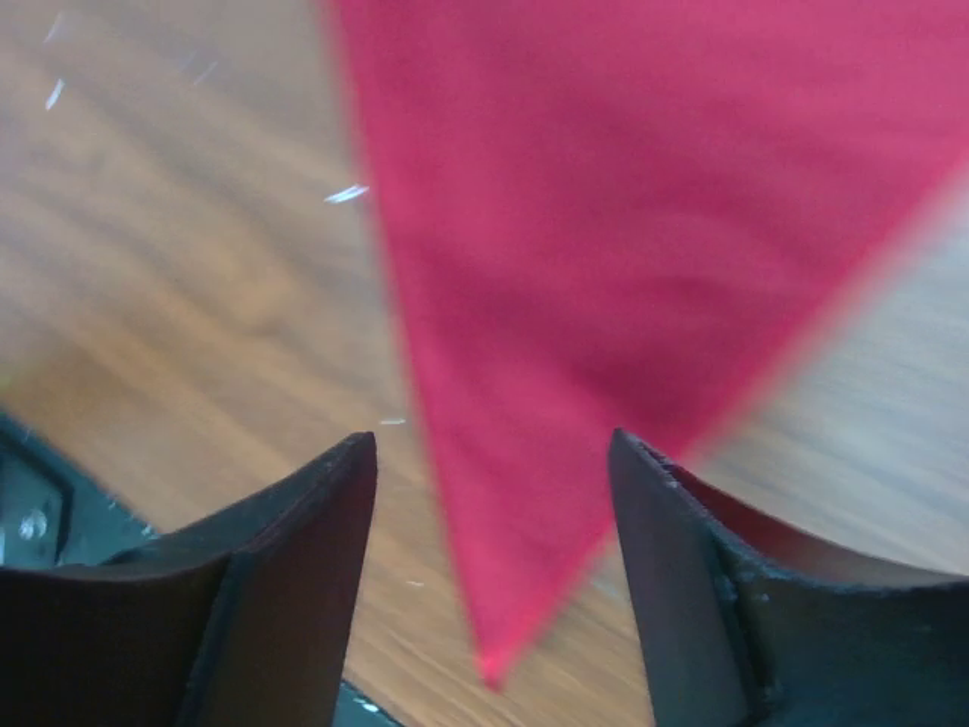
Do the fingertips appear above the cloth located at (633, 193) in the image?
No

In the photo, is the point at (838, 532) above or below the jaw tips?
Below

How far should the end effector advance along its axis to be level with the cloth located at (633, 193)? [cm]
7.3 centimetres

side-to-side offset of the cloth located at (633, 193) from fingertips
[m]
Right by 0.042 metres

